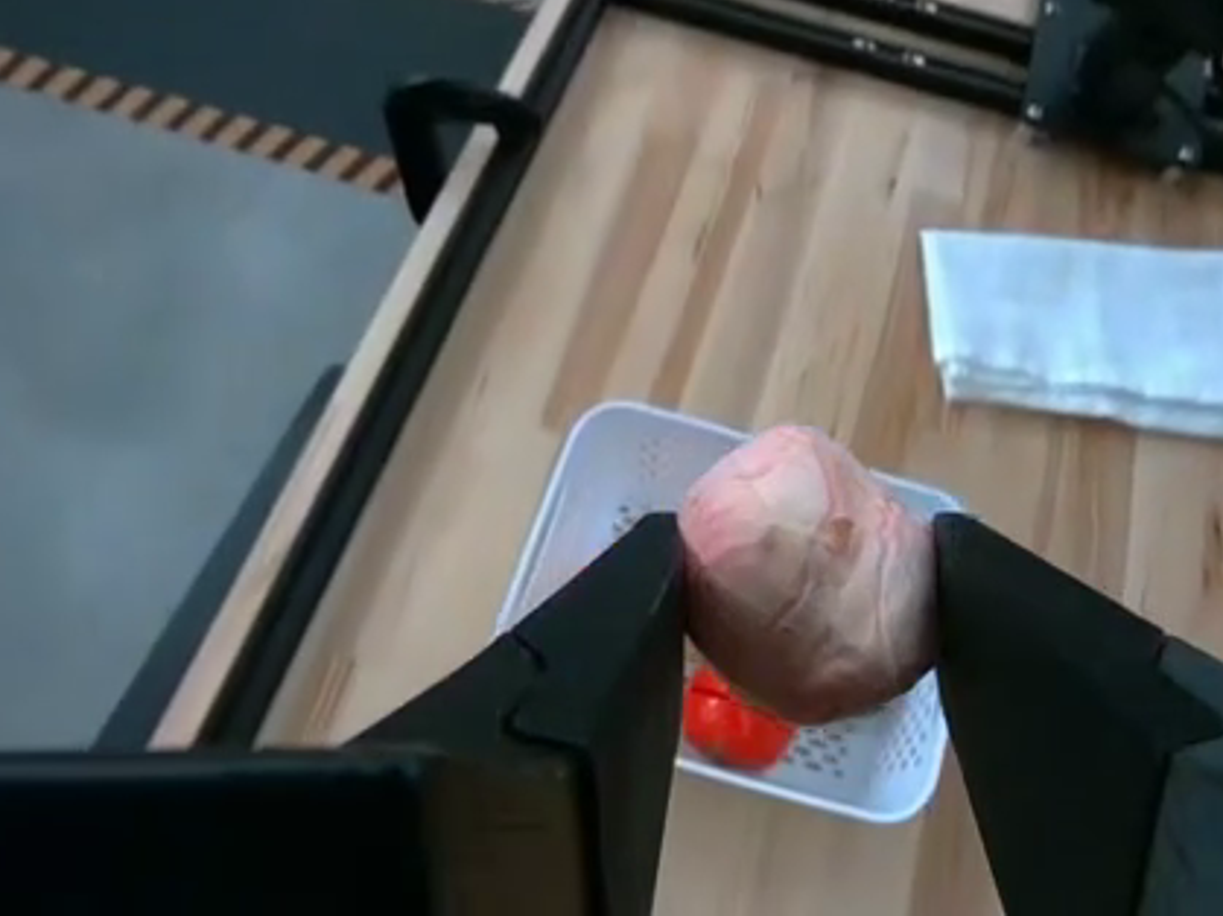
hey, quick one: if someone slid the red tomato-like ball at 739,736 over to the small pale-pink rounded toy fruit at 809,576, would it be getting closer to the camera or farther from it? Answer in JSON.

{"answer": "closer"}

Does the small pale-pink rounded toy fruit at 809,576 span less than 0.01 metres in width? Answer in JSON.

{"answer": false}

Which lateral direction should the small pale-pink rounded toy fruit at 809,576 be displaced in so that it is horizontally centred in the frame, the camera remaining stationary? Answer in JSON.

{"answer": "left"}

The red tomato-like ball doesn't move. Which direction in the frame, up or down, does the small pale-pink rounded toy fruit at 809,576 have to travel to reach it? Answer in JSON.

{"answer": "down"}

